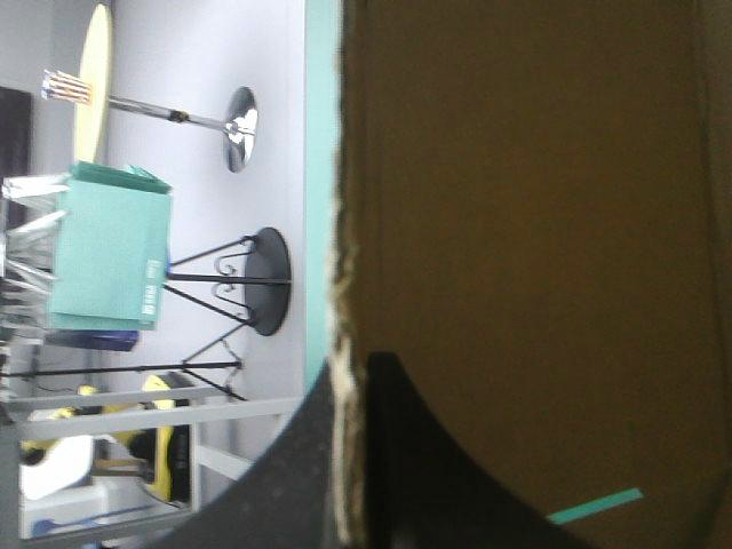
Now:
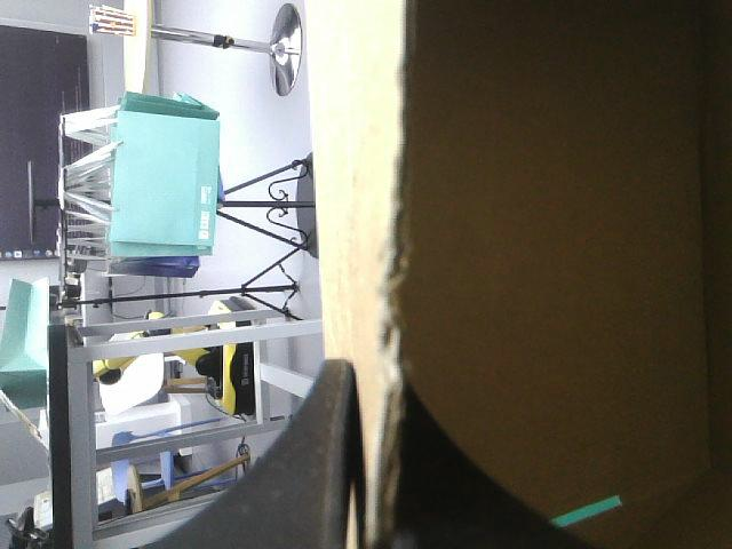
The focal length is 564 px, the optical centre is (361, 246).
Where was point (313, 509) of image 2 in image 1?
on the gripper
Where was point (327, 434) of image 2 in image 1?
on the gripper
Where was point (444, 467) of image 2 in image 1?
on the gripper
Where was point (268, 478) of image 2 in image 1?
on the gripper
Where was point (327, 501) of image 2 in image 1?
on the gripper
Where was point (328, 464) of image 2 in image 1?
on the gripper
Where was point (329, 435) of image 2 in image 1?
on the gripper
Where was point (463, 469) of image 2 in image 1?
on the gripper
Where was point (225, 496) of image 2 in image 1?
on the gripper
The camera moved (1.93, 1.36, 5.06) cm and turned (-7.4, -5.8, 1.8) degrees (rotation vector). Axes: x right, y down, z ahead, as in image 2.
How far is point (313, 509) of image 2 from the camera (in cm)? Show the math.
Same point in image 1: it moves with the camera, so can't triangulate
Depth ≈ 6.5 cm
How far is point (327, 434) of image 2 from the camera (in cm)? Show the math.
Same point in image 1: it moves with the camera, so can't triangulate
Depth ≈ 8.4 cm
